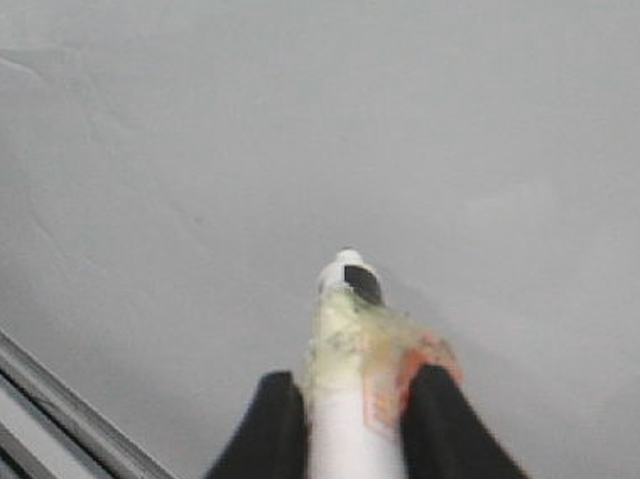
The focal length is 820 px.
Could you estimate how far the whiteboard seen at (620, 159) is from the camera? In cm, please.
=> 17.2 cm
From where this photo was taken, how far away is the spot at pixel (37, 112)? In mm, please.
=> 350 mm
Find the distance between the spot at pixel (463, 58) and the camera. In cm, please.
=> 19.3 cm
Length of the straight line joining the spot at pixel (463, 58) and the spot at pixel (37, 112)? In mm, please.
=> 219 mm
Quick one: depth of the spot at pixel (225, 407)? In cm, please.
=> 30.1 cm
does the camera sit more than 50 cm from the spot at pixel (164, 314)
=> no
